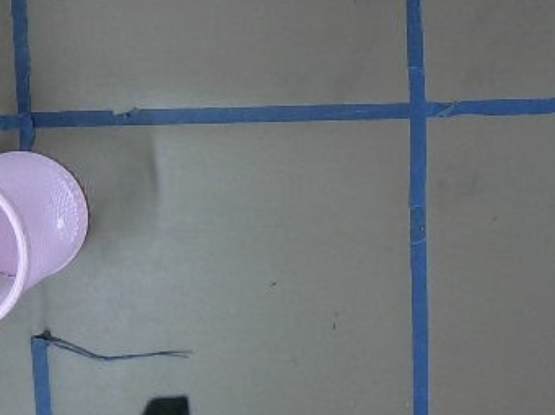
**Question:** Work out how far pixel <410, 324> is from the camera's viewpoint.
[1] 495 mm [2] 286 mm [3] 165 mm
**Answer:** 1

**Question:** Estimate depth: pixel <174, 230>.
[1] 498 mm [2] 248 mm
**Answer:** 1

**Question:** Along the viewing direction, how far away is pixel <33, 0>?
[1] 478 mm [2] 237 mm
**Answer:** 1

**Question:** Camera-wise, pixel <75, 389> or pixel <461, 8>, which is closer?
[1] pixel <461, 8> [2] pixel <75, 389>
**Answer:** 1

**Question:** Would you say pixel <90, 249> lies more than 700 mm from where the camera is?
[1] Yes [2] No
**Answer:** 2

**Question:** Camera-to-pixel <347, 59> range?
[1] 1311 mm [2] 658 mm [3] 929 mm [4] 466 mm
**Answer:** 4

